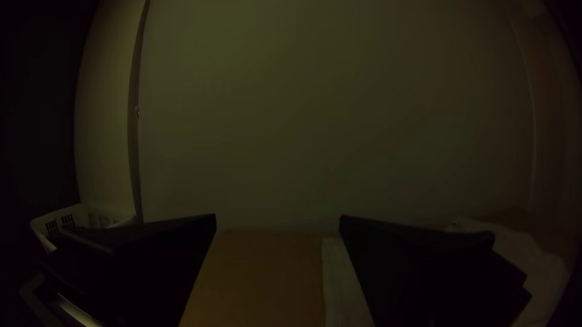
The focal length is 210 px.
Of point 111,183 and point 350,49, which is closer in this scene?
point 350,49

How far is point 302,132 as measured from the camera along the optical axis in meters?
0.571

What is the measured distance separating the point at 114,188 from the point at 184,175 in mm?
414

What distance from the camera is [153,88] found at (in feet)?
2.049

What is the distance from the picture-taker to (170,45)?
59.9cm

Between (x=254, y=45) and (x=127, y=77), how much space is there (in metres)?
0.542

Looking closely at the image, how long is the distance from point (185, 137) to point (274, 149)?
0.289m

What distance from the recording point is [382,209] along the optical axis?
1.831 feet

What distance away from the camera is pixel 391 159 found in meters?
0.541

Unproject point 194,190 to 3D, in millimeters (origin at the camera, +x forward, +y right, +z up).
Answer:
(633, -265, -79)

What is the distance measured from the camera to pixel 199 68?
1.944 ft

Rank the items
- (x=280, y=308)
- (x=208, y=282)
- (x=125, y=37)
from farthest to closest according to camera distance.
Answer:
(x=125, y=37) → (x=208, y=282) → (x=280, y=308)

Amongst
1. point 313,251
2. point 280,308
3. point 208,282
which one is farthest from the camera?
point 313,251

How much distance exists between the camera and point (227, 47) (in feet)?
1.882

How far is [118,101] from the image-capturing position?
2.132 feet

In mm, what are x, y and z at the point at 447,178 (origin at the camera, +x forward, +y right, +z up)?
(515, 552, -42)

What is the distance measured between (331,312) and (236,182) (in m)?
0.448

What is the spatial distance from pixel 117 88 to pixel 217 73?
0.492m

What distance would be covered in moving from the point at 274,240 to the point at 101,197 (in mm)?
865

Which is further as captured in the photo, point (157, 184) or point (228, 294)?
point (157, 184)

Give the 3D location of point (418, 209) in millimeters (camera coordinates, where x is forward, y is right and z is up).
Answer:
(540, 440, -136)

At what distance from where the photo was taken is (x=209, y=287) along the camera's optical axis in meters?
0.311

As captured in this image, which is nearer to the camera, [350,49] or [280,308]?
[280,308]
